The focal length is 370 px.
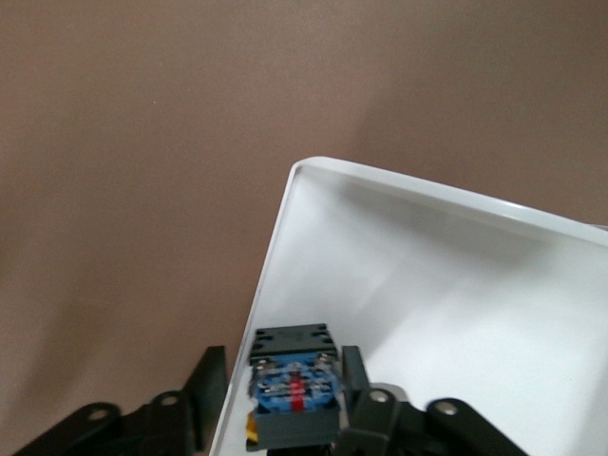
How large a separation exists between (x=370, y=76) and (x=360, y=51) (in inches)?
0.80

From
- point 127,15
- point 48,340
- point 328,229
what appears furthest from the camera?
point 48,340

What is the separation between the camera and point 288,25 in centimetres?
28.4

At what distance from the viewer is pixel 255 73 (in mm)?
287

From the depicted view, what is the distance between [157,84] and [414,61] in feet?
0.67

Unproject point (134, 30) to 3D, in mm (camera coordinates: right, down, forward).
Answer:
(-131, -151, 276)

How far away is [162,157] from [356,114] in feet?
0.52

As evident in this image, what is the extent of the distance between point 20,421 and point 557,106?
0.53 meters

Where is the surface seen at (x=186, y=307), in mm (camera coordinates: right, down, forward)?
(-100, 65, 308)

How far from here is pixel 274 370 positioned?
0.459 ft

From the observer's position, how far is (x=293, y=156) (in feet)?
0.97

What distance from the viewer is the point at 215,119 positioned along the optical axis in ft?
0.95

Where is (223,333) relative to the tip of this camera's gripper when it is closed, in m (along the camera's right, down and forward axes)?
(-0.060, 0.029, 0.149)

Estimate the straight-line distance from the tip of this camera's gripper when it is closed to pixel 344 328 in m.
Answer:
0.04

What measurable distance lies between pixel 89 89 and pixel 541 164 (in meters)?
0.37

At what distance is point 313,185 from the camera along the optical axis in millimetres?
195

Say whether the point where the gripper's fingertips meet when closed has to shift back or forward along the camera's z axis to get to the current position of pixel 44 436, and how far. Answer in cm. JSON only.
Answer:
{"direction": "back", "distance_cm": 6.7}

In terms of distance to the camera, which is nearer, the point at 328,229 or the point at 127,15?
the point at 328,229

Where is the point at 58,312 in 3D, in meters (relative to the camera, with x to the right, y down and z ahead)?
(-0.205, 0.068, 0.301)

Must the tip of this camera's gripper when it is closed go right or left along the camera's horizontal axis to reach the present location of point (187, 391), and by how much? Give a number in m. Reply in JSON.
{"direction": "left", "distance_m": 0.029}

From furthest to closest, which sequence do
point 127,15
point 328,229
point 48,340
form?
point 48,340 → point 127,15 → point 328,229

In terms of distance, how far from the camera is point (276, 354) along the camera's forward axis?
0.472 ft

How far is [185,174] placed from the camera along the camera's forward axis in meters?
0.29

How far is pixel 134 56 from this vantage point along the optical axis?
279 mm

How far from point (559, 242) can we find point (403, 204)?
0.08m

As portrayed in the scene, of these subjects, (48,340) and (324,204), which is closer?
(324,204)

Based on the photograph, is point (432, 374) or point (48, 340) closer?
point (432, 374)
